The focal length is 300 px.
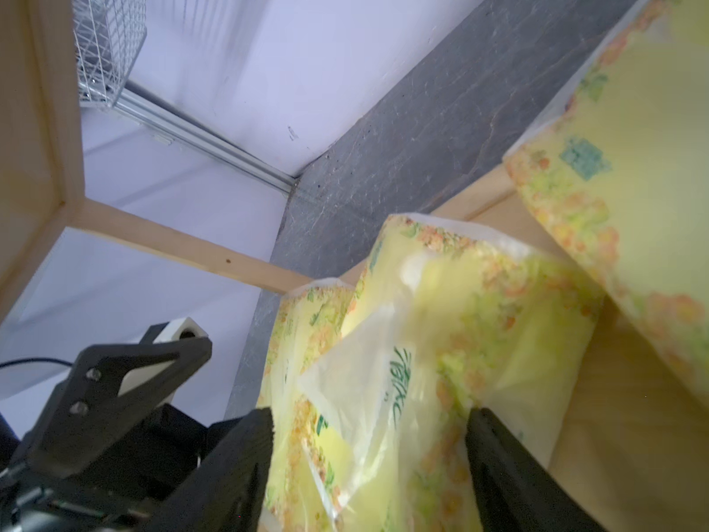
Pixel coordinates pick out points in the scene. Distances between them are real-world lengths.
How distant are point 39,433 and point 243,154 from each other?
53.8 centimetres

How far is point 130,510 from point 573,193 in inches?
10.13

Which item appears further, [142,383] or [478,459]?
[142,383]

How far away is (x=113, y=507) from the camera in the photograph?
16.7cm

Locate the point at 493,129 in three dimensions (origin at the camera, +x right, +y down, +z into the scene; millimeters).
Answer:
(93, -85, 193)

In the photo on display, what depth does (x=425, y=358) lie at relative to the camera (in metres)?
0.092

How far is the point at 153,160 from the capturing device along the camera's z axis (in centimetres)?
54.5

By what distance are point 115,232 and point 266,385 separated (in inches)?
5.49

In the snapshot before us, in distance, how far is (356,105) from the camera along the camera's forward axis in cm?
42.6

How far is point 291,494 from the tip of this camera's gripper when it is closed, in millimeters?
83

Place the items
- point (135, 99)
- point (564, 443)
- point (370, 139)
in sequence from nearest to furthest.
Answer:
point (564, 443)
point (370, 139)
point (135, 99)

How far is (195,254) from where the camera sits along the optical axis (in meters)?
0.216

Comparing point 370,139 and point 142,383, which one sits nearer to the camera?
point 142,383

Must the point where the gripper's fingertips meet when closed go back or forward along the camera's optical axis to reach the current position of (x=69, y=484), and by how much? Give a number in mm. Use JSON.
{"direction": "forward", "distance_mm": 55}

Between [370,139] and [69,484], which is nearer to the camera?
[69,484]

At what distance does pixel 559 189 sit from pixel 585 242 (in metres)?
0.017

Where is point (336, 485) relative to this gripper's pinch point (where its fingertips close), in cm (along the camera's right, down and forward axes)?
(-1.1, 2.4, 1.2)

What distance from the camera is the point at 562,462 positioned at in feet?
0.333

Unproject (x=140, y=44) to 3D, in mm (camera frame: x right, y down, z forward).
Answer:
(-263, -255, 373)

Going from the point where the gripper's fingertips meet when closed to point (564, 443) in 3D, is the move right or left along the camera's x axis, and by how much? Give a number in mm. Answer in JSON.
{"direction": "right", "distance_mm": 67}

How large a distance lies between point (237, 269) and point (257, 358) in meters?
0.286

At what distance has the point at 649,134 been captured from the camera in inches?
2.91

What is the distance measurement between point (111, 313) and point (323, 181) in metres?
0.388

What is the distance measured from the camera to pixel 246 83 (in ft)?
1.497

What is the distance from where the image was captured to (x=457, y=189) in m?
0.204

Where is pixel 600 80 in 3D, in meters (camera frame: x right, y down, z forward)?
(0.075, -0.053, 0.087)

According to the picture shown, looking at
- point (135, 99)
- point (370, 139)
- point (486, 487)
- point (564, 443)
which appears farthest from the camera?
point (135, 99)
